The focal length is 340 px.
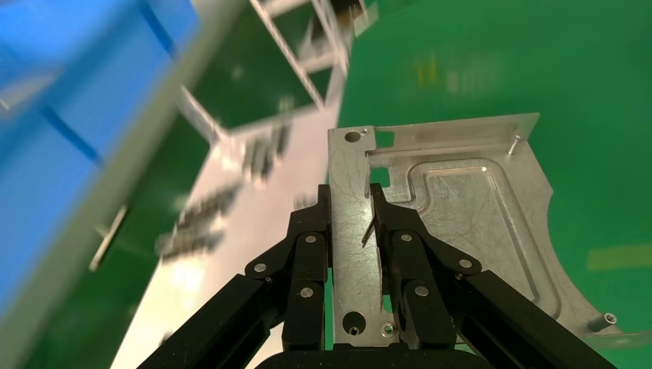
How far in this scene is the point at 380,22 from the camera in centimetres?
67.4

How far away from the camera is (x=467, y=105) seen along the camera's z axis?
45.5cm

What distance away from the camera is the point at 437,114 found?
469mm
